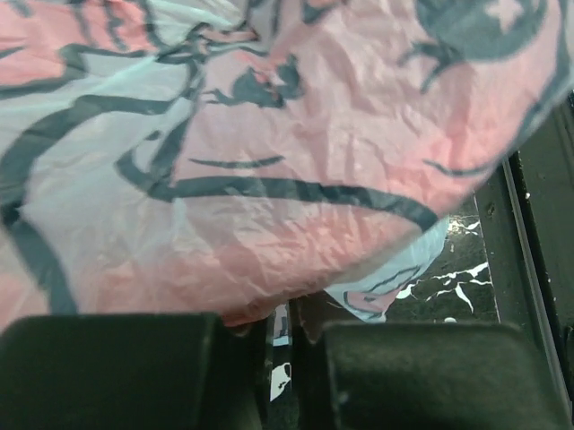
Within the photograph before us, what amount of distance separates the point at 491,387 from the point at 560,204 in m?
0.32

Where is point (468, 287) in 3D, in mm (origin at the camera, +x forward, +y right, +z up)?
(274, 142, -54)

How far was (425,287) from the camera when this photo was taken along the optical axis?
0.900 ft

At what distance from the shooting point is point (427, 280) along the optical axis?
0.28 m

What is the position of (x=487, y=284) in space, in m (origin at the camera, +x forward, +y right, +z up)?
(0.274, 0.157, -0.052)

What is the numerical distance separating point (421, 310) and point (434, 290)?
19 millimetres

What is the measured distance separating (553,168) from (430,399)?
0.33m

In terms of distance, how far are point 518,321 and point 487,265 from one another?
0.158ft

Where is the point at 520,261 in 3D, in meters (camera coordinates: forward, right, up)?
(0.283, 0.190, -0.035)

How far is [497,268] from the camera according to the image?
0.28m

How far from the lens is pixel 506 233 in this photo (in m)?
0.29

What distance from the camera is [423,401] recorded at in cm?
4.3

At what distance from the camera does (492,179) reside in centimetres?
30.0

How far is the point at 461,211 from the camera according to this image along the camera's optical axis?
289mm

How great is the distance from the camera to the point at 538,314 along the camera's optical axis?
27.2 cm

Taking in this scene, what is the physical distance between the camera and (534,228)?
28.4cm

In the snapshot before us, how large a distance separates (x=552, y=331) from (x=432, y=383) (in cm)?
29.8

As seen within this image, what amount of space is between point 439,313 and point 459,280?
3.1 cm
